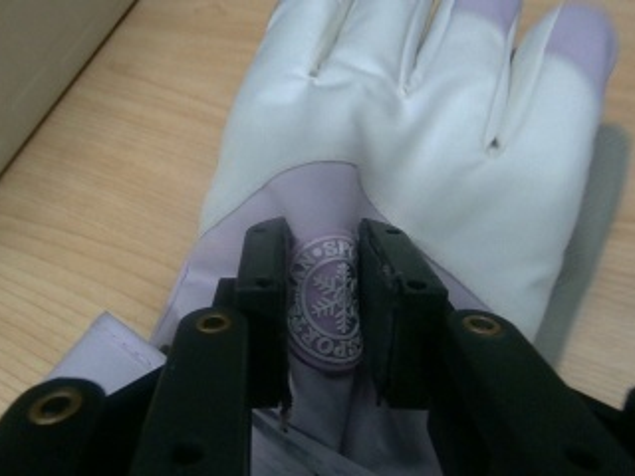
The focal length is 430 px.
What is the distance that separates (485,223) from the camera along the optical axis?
158 mm

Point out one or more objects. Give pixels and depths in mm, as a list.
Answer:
- lavender-and-white ski glove [399,139]: 169 mm
- round purple badge [330,306]: 100 mm

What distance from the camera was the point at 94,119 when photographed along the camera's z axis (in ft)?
0.729

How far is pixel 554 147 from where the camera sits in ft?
0.540

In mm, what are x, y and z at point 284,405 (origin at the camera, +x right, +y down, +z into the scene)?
(-7, 33, 84)

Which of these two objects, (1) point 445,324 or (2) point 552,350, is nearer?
(1) point 445,324

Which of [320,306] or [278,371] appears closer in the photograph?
[278,371]

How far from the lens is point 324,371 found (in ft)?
0.319

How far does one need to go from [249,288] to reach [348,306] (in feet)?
0.104

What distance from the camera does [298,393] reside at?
9.6 cm

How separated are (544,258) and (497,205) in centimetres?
2.4

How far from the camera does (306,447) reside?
0.091 meters

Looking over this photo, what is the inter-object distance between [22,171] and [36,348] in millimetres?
98

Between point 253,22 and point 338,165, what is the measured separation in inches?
5.68

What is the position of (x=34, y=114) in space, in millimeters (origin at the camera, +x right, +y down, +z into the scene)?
(-150, -66, 215)

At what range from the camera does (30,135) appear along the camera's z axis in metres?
0.221

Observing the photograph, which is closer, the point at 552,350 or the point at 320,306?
the point at 320,306

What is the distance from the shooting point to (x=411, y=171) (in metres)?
0.165
